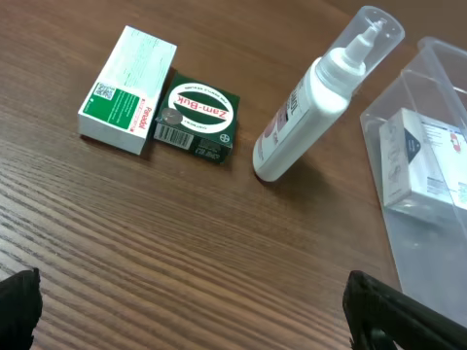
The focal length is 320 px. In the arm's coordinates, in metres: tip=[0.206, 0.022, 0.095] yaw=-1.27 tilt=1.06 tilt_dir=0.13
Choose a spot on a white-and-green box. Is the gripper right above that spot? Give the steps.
White-and-green box: at (119, 107)
Where the gripper would land: (135, 331)
Error right in the picture ≈ -0.033 m
Error up in the picture ≈ 0.147 m
Picture right, in the arm's axes = (cos(yaw), sin(yaw)) = (cos(-1.27), sin(-1.27)) = (0.296, -0.955)
Picture up, in the arm's axes = (-sin(yaw), cos(yaw)) = (0.955, 0.296)
Move = error right * picture right + error up * picture up = -0.033 * (0.296, -0.955) + 0.147 * (0.955, 0.296) = (0.131, 0.075) m
New position = tip + move = (0.206, 0.022) + (0.131, 0.075) = (0.337, 0.097) m
Distance to move = sqrt(0.131^2 + 0.075^2) = 0.151 m
Lined up (within 0.02 m)? 0.151 >= 0.02, so no
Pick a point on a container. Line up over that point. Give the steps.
Container: at (448, 87)
Where the gripper would land: (135, 331)
Error right in the picture ≈ 0.220 m
Error up in the picture ≈ 0.180 m
Picture right, in the arm's axes = (cos(yaw), sin(yaw)) = (cos(-1.27), sin(-1.27)) = (0.296, -0.955)
Picture up, in the arm's axes = (-sin(yaw), cos(yaw)) = (0.955, 0.296)
Move = error right * picture right + error up * picture up = 0.220 * (0.296, -0.955) + 0.180 * (0.955, 0.296) = (0.237, -0.157) m
New position = tip + move = (0.206, 0.022) + (0.237, -0.157) = (0.443, -0.135) m
Distance to move = sqrt(0.237^2 + (-0.157)^2) = 0.284 m
Lined up before the move (within 0.02 m)? 0.284 >= 0.02, so no
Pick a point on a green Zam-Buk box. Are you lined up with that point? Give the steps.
Green Zam-Buk box: at (197, 116)
Where the gripper would land: (135, 331)
Error right in the picture ≈ 0.028 m
Error up in the picture ≈ 0.158 m
Picture right, in the arm's axes = (cos(yaw), sin(yaw)) = (cos(-1.27), sin(-1.27)) = (0.296, -0.955)
Picture up, in the arm's axes = (-sin(yaw), cos(yaw)) = (0.955, 0.296)
Move = error right * picture right + error up * picture up = 0.028 * (0.296, -0.955) + 0.158 * (0.955, 0.296) = (0.159, 0.020) m
New position = tip + move = (0.206, 0.022) + (0.159, 0.020) = (0.365, 0.042) m
Distance to move = sqrt(0.159^2 + 0.020^2) = 0.160 m
Lined up (within 0.02 m)? 0.160 >= 0.02, so no
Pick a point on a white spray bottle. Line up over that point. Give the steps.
White spray bottle: at (372, 35)
Where the gripper would land: (135, 331)
Error right in the picture ≈ 0.099 m
Error up in the picture ≈ 0.142 m
Picture right, in the arm's axes = (cos(yaw), sin(yaw)) = (cos(-1.27), sin(-1.27)) = (0.296, -0.955)
Picture up, in the arm's axes = (-sin(yaw), cos(yaw)) = (0.955, 0.296)
Move = error right * picture right + error up * picture up = 0.099 * (0.296, -0.955) + 0.142 * (0.955, 0.296) = (0.165, -0.053) m
New position = tip + move = (0.206, 0.022) + (0.165, -0.053) = (0.371, -0.031) m
Distance to move = sqrt(0.165^2 + (-0.053)^2) = 0.173 m
Lined up before the move (within 0.02 m)? 0.173 >= 0.02, so no
